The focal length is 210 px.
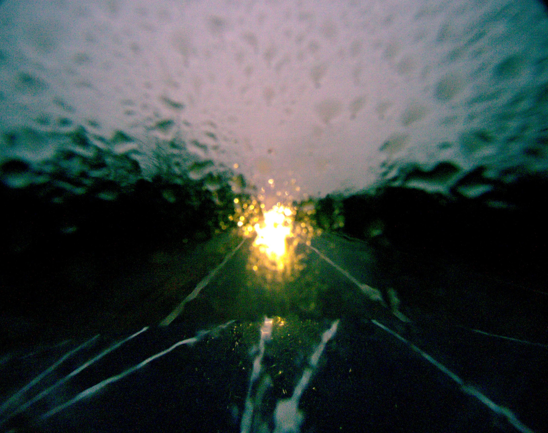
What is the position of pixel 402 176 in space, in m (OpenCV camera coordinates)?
(8.22, -2.56, 13.39)

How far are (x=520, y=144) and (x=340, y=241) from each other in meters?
7.91

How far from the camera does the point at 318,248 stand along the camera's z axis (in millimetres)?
9761

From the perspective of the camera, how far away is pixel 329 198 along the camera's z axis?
2756 inches

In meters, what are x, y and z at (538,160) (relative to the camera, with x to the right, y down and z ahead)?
(9.67, -2.04, 7.77)

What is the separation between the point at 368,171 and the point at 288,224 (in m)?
15.5

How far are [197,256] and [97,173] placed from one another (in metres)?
39.3

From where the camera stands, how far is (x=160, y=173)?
21.8 m

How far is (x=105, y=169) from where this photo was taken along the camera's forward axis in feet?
117

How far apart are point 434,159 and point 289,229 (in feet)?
40.4

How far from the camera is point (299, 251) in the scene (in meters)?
9.13

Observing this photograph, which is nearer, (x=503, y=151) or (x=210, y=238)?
(x=503, y=151)

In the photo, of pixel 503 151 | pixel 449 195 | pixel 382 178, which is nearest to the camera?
pixel 503 151

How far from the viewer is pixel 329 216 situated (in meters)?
32.9

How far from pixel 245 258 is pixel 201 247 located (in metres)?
5.20

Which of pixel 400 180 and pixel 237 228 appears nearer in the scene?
pixel 400 180

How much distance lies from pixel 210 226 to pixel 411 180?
1772 centimetres

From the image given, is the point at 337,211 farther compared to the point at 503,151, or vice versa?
the point at 337,211

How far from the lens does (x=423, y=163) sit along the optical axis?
40.7ft

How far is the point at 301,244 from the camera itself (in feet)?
35.9

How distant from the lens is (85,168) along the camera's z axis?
29510 millimetres

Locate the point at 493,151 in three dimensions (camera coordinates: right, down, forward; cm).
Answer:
(887, -260, 854)

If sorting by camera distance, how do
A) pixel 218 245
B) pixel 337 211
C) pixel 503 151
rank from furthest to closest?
pixel 337 211 > pixel 218 245 > pixel 503 151
